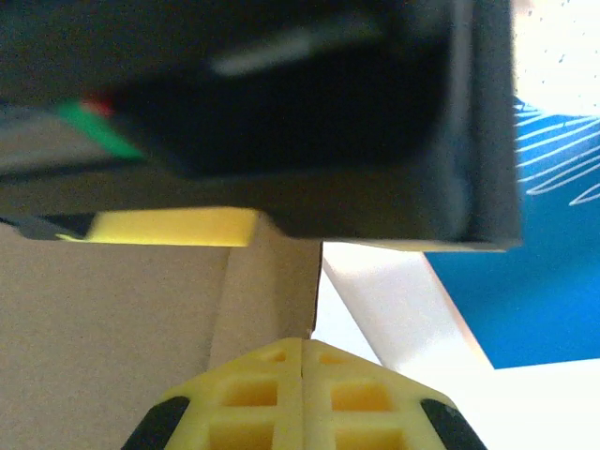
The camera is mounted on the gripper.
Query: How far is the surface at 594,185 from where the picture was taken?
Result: 0.312 metres.
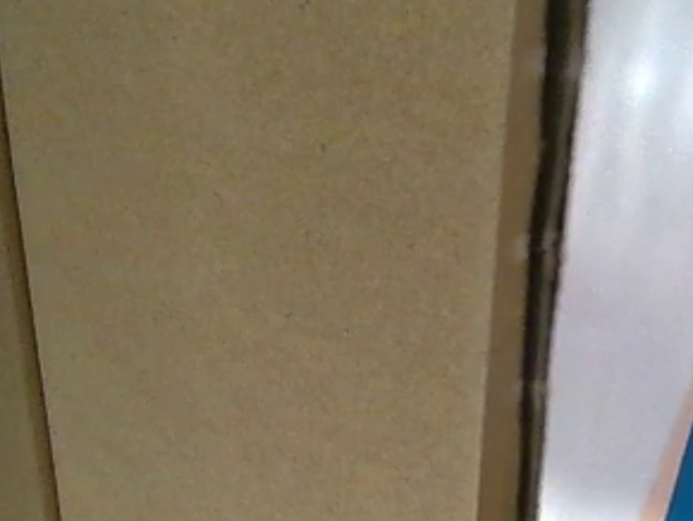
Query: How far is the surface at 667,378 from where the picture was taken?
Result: 0.475 metres.
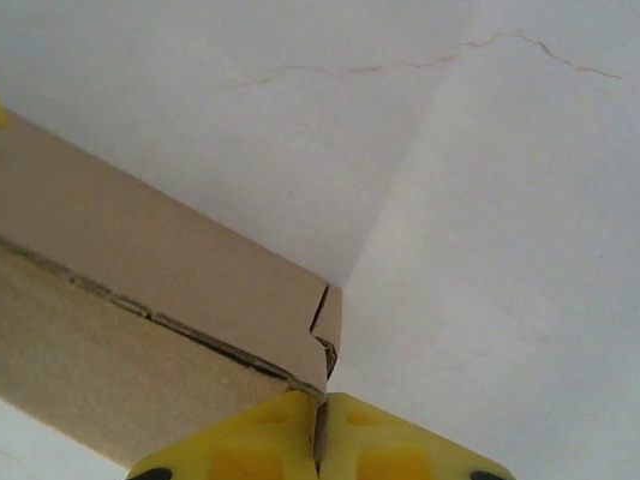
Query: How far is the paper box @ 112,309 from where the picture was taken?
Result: 0.114 metres.
